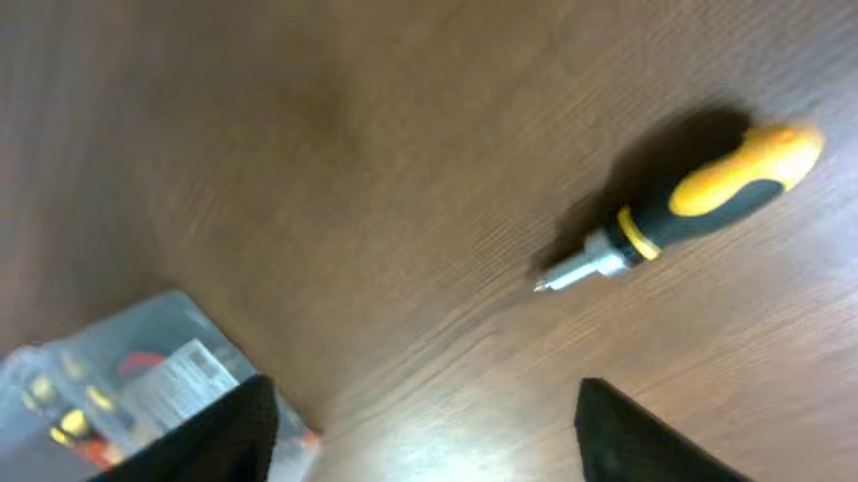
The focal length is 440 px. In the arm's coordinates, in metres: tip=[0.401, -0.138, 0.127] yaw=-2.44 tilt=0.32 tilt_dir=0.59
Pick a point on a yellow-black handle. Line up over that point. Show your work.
Yellow-black handle: at (707, 200)
Where the gripper would land: (513, 209)
Error right in the picture ≈ 0.074 m
Error up in the picture ≈ 0.020 m
Picture right, in the arm's axes = (cos(yaw), sin(yaw)) = (cos(-2.44), sin(-2.44)) = (-0.764, -0.645)
Picture up, in the arm's axes = (-sin(yaw), cos(yaw)) = (0.645, -0.764)
Move = error right × picture right + error up × picture up = 0.074 × (-0.764, -0.645) + 0.020 × (0.645, -0.764) = (-0.044, -0.063) m
Goal = tip + move = (0.401, -0.138) + (-0.044, -0.063) = (0.357, -0.201) m
Distance to move = √((-0.044)² + (-0.063)²) = 0.077 m
Lined up before the move (within 0.02 m)? 0.077 ≥ 0.02, so no
